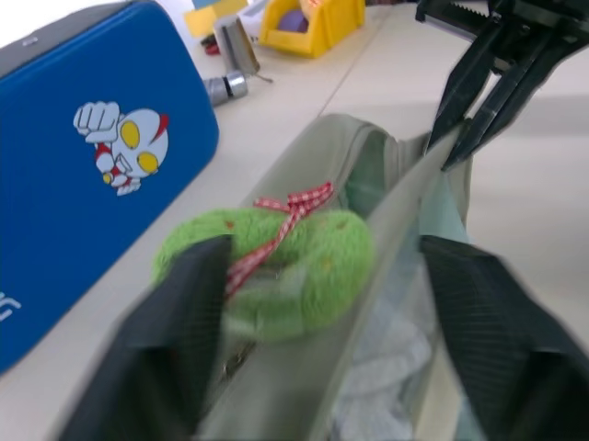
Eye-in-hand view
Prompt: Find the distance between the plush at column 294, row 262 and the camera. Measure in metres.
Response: 0.110 metres

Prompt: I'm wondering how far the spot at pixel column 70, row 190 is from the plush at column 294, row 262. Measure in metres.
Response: 0.280 metres

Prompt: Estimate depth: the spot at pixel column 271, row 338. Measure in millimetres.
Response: 105 millimetres

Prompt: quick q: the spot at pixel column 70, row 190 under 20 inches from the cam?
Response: yes

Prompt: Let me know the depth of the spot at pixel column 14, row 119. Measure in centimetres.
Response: 26.4 centimetres

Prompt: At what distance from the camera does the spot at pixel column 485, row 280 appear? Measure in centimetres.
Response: 7.2 centimetres

